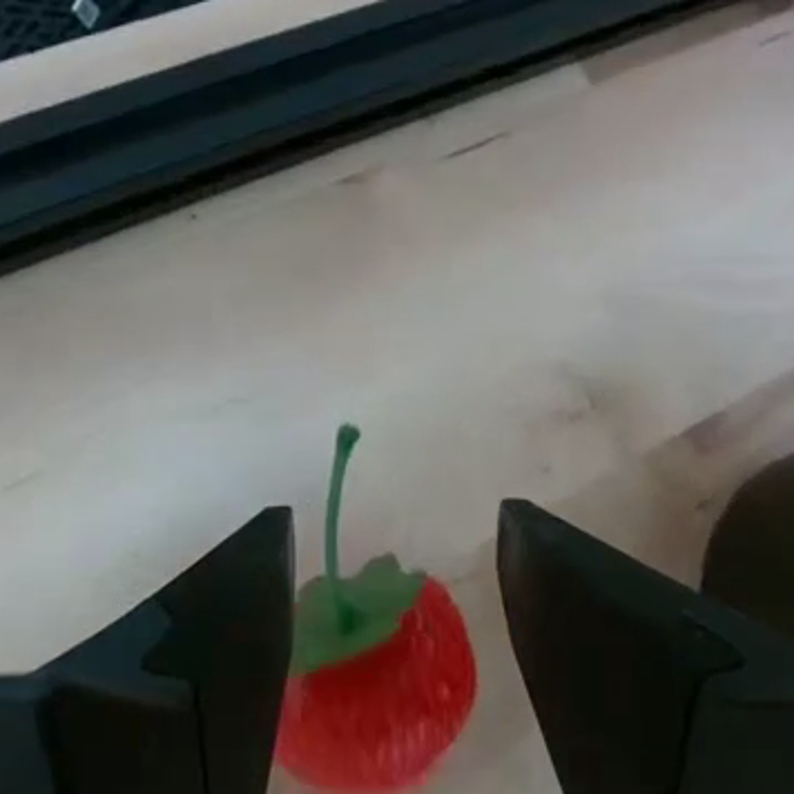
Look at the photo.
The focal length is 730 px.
Pointing the fingers straight at the red strawberry calls for a shift of 0.001 metres left and 0.034 metres down.
The image puts the red strawberry at a depth of 0.126 metres.
